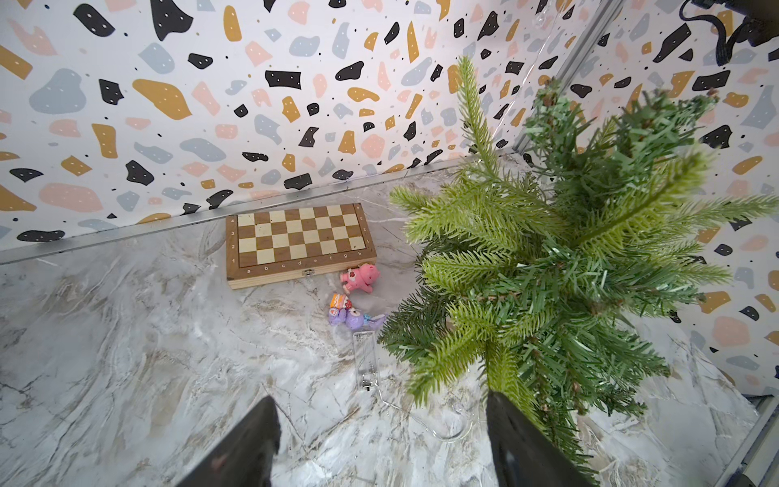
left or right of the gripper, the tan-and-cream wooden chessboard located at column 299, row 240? left
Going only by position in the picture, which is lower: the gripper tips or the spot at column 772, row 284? the gripper tips
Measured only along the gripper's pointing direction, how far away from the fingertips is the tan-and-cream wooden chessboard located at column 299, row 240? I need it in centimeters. 36.3
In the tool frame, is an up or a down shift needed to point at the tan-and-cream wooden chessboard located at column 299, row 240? down
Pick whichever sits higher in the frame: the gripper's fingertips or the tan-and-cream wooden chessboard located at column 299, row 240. the tan-and-cream wooden chessboard located at column 299, row 240
